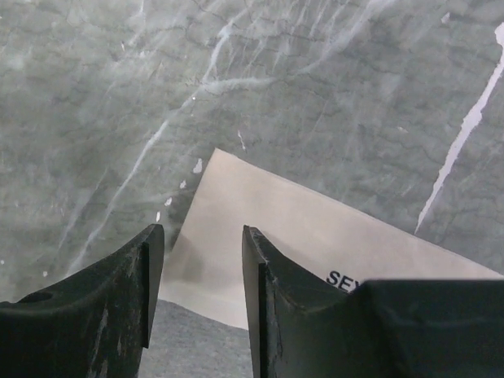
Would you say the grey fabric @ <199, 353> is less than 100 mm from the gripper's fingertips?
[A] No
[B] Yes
B
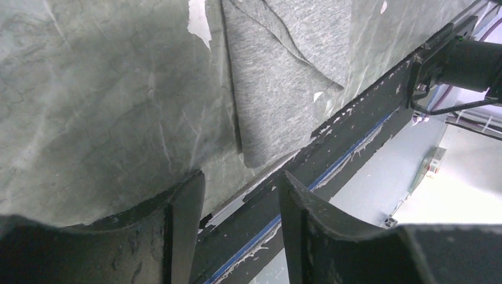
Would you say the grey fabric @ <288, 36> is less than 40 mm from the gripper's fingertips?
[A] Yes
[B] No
B
